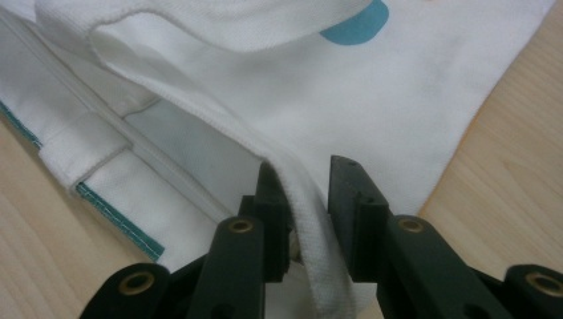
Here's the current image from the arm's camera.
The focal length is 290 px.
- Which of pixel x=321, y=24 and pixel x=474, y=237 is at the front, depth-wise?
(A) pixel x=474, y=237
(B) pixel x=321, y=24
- A
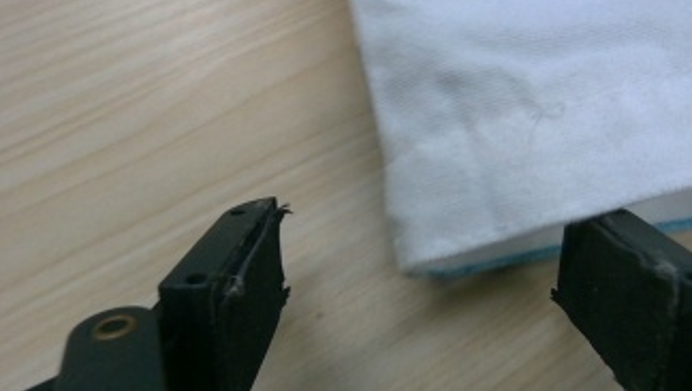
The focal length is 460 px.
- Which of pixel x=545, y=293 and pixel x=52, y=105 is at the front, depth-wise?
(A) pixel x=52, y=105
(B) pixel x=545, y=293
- B
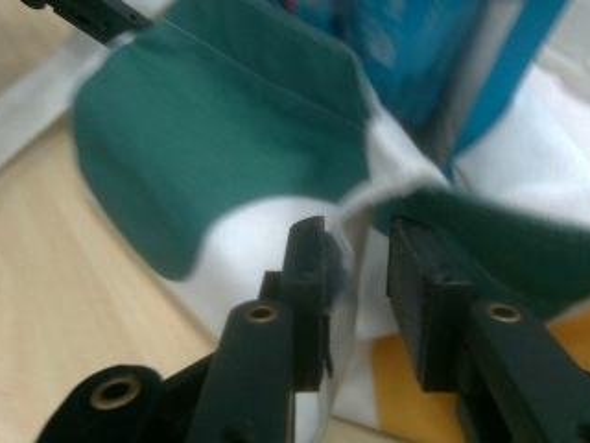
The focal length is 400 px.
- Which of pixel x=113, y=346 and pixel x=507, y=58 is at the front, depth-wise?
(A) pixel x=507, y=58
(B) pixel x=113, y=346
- A
